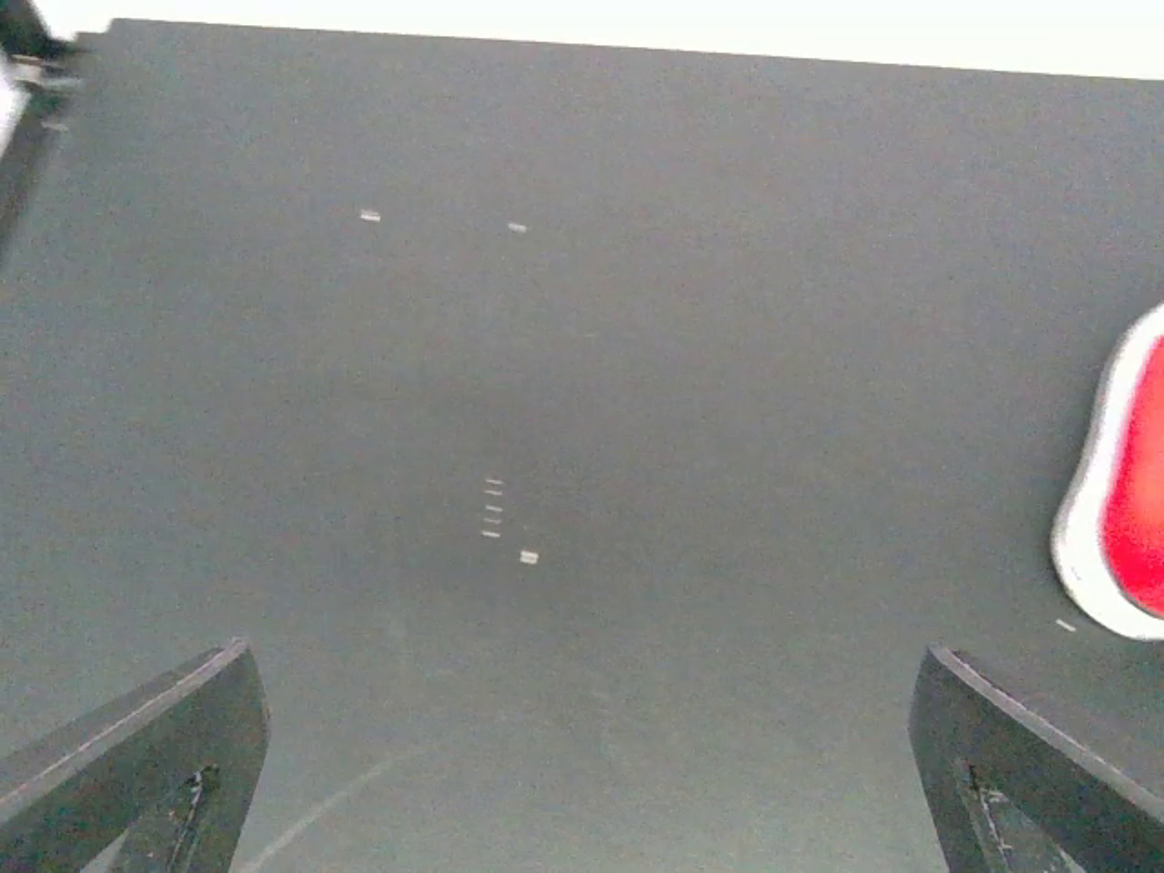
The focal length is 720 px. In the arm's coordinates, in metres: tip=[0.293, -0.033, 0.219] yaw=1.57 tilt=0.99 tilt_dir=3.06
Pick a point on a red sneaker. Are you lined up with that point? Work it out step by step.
Red sneaker: pixel (1110, 526)
Spot straight below the gripper: (526, 804)
Offset right in the image ≈ 0.275 m
Offset up in the image ≈ 0.121 m
Image right, in the arm's axes = (cos(yaw), sin(yaw)) = (cos(1.57), sin(1.57)) = (0.001, 1.000)
Image up, in the arm's axes = (-sin(yaw), cos(yaw)) = (-1.000, 0.001)
Move = offset right * image right + offset up * image up = 0.275 * (0.001, 1.000) + 0.121 * (-1.000, 0.001) = (-0.121, 0.275) m
Goal = tip + move = (0.293, -0.033) + (-0.121, 0.275) = (0.172, 0.242) m
Length of the move = sqrt((-0.121)^2 + 0.275^2) = 0.300 m
Lined up (within 0.02 m)? 0.300 >= 0.02, so no
